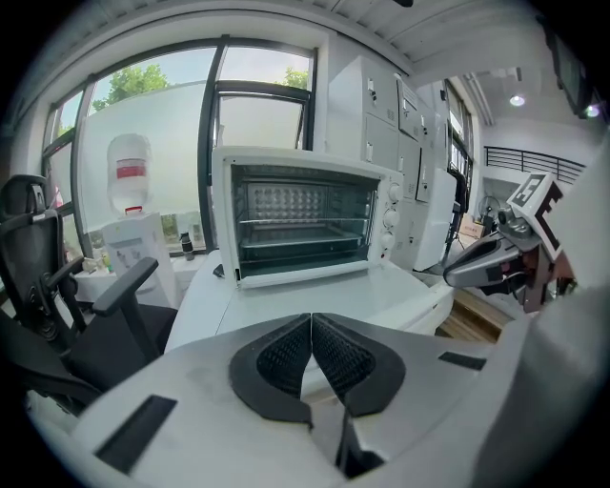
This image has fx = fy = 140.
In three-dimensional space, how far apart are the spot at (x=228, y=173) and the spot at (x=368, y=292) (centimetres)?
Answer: 36.5 cm
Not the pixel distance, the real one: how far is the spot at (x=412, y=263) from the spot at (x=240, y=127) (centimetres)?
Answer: 203.4 cm
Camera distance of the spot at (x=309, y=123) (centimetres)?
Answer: 110.2 cm
